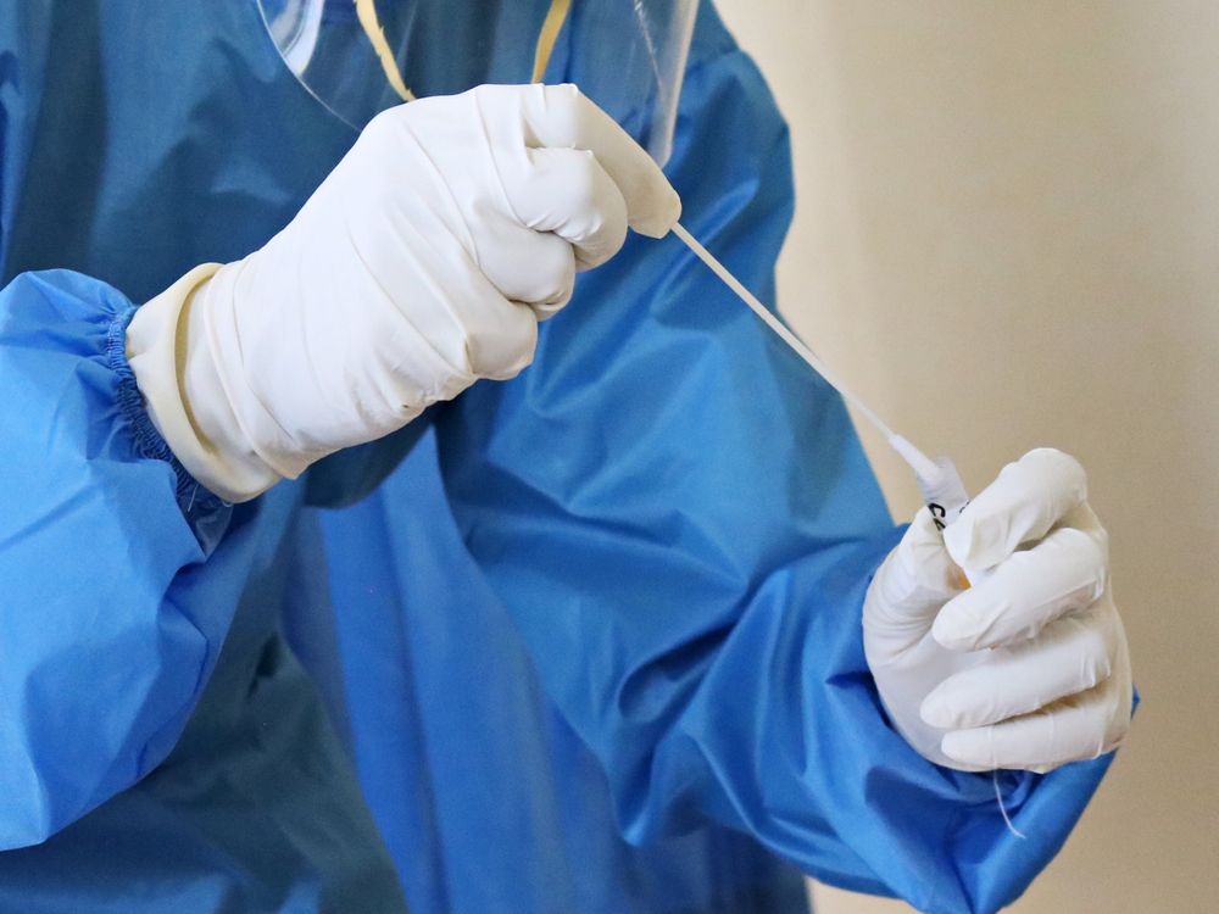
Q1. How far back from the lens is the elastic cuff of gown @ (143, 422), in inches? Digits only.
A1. 23.8

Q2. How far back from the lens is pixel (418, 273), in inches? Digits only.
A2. 22.7

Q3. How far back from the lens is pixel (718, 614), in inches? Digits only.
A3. 29.0

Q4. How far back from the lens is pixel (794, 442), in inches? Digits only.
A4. 29.8

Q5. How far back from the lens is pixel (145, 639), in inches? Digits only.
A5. 22.4

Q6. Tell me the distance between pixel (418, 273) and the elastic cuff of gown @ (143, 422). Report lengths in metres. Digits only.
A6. 0.105

